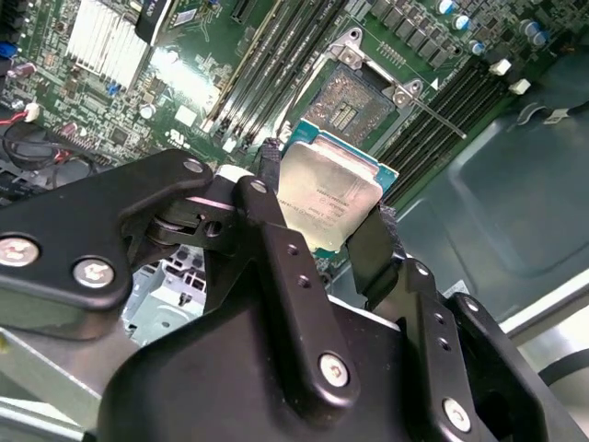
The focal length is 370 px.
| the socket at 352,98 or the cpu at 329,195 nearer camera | the cpu |
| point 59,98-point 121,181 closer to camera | point 121,181 |
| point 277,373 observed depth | 64 millimeters |
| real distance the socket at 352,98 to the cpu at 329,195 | 139 millimeters |
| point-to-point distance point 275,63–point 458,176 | 157 millimeters |
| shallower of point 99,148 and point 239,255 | point 239,255 |
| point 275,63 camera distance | 246 millimeters |
